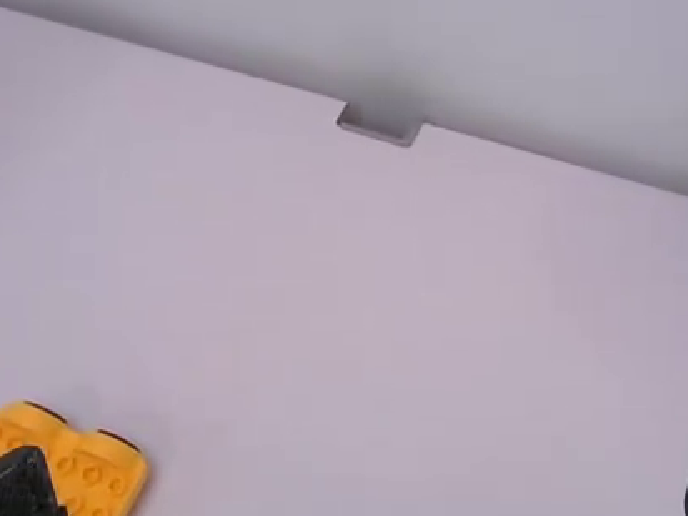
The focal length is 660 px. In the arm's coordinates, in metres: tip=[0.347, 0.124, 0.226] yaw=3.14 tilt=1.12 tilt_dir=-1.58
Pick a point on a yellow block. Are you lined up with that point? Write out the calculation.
Yellow block: at (95, 468)
Spot straight below the gripper: below the image
Gap right in the image ≈ -0.142 m
Gap up in the image ≈ 0.086 m
Image right, in the arm's axes = (cos(yaw), sin(yaw)) = (cos(3.14), sin(3.14)) = (-1.000, 0.002)
Image up, in the arm's axes = (-sin(yaw), cos(yaw)) = (-0.002, -1.000)
Move = gap right * image right + gap up * image up = -0.142 * (-1.000, 0.002) + 0.086 * (-0.002, -1.000) = (0.142, -0.086) m
New position = tip + move = (0.347, 0.124) + (0.142, -0.086) = (0.489, 0.038) m
Length of the move = sqrt(0.142^2 + (-0.086)^2) = 0.166 m
Lined up (within 0.02 m)? 0.166 >= 0.02, so no
